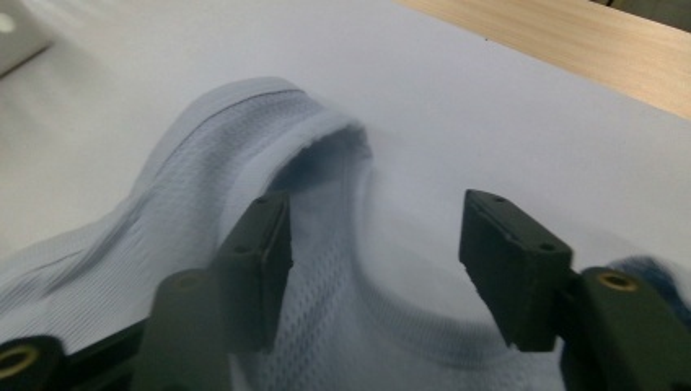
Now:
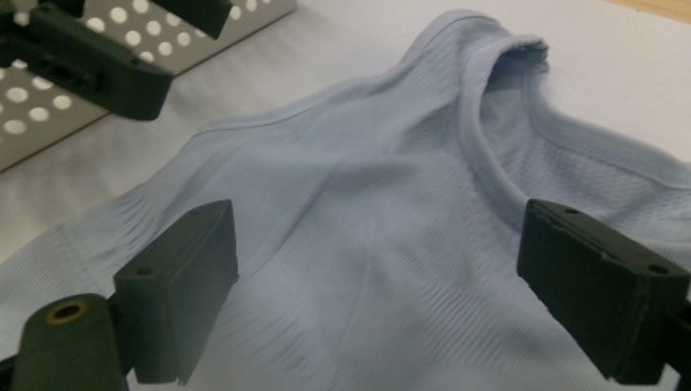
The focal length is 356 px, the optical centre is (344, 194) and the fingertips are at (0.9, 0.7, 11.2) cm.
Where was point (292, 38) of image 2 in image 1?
[38, 98]
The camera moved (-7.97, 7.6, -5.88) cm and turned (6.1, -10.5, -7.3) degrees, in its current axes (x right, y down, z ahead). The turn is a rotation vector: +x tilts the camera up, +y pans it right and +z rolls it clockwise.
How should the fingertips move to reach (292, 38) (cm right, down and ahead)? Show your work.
In image 1: (38, 98)
Lens distortion: small
Corrected for the turn = (38, 98) rotated by (-6.1, 10.5, 7.3) degrees = (152, 118)
Disparity in x = 152 − 292 = -140 px
Pixels from centre = 152 − 344 = -192 px
Depth = (focal length × move right − pixels from centre × move ahead) / disparity = (356 × (-7.97) − (-192) × (-5.88)) / (-140) = (-2837.32 − 1128.96) / (-140) = -3966.28 / (-140) = 28.3 cm
Right of the camera ≈ -4.2 cm
Down from the camera ≈ -12.6 cm
From the fingertips = (right, down, depth) − fingertips = (-4.2, -12.6, 28.3) − (0.9, 0.7, 11.2) = (-5.1, -13.3, 17.1) cm
Between the fingers? no
